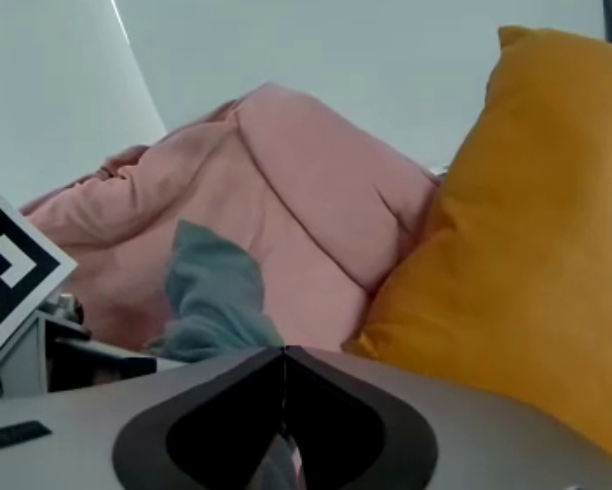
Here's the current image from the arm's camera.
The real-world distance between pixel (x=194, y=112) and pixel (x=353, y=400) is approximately 71.8 centimetres.
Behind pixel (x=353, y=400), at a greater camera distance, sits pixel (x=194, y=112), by 52.3 centimetres.
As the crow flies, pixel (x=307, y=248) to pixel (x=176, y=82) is 54.5 centimetres.
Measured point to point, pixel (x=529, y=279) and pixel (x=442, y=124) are 65.7 centimetres apart.
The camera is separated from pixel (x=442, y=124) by 68.2 centimetres.
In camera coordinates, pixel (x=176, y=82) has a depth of 54.6 centimetres.
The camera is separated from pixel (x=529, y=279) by 19.1 centimetres.
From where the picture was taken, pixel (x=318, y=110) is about 38.4 centimetres away.
